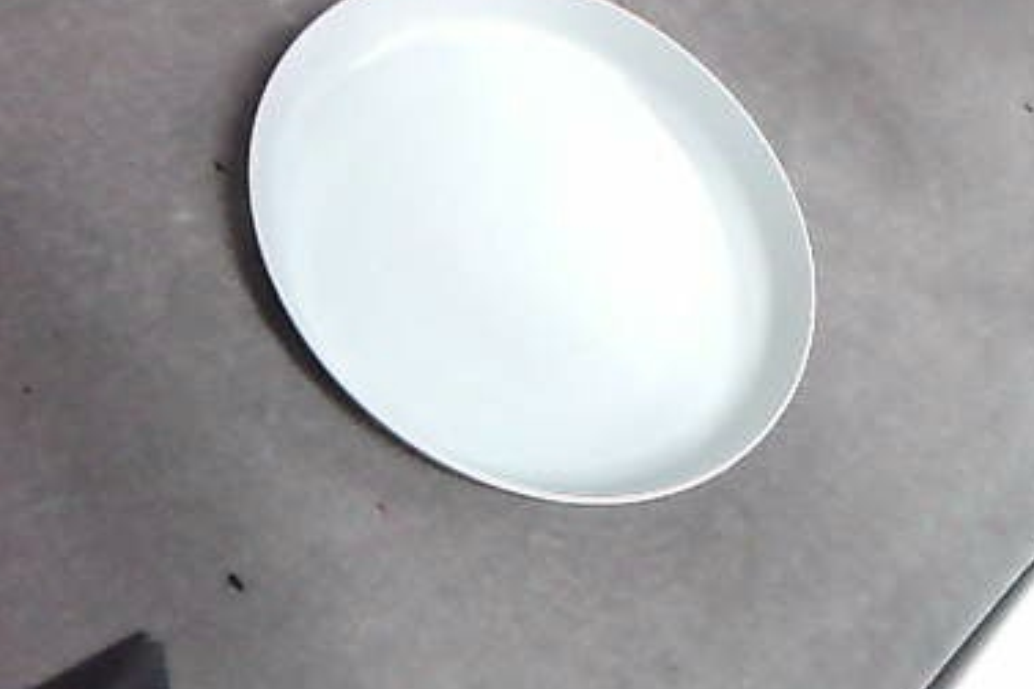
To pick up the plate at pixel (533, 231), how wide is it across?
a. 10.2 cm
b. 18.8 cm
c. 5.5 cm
b
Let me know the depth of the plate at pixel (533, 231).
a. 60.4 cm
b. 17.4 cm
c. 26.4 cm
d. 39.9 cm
d
